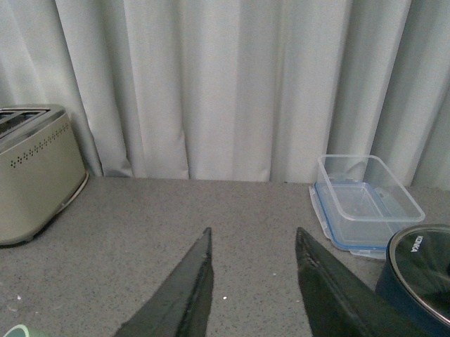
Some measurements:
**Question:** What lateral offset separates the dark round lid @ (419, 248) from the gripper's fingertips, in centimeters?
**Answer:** right 26.1

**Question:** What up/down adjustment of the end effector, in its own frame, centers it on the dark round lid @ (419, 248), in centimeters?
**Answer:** down 21.6

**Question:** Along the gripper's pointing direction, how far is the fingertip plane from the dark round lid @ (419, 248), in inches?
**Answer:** 8.1

